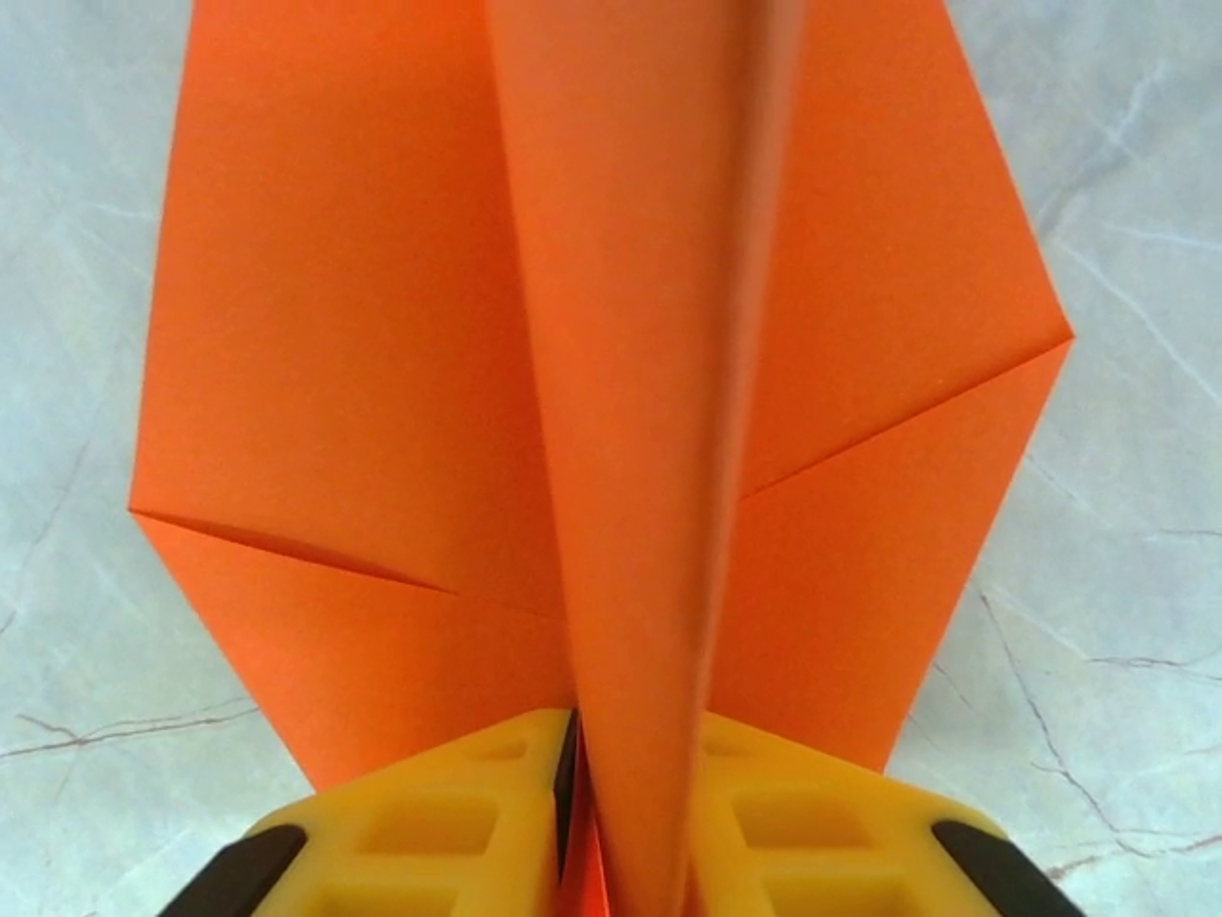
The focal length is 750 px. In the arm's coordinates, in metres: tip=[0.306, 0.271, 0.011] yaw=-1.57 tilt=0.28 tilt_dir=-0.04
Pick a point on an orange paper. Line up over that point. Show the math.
Orange paper: pixel (736, 199)
Spot straight below the gripper: (614, 744)
Error right in the image: about 0.014 m
Error up in the image: about 0.064 m
Image right, in the arm's axes = (cos(yaw), sin(yaw)) = (cos(-1.57), sin(-1.57)) = (0.001, -1.000)
Image up, in the arm's axes = (-sin(yaw), cos(yaw)) = (1.000, 0.001)
Move = error right * image right + error up * image up = 0.014 * (0.001, -1.000) + 0.064 * (1.000, 0.001) = (0.064, -0.014) m
Goal = tip + move = (0.306, 0.271) + (0.064, -0.014) = (0.370, 0.257) m
Distance to move = sqrt(0.064^2 + (-0.014)^2) = 0.066 m
Lined up before the move (within 0.02 m)? 0.066 >= 0.02, so no
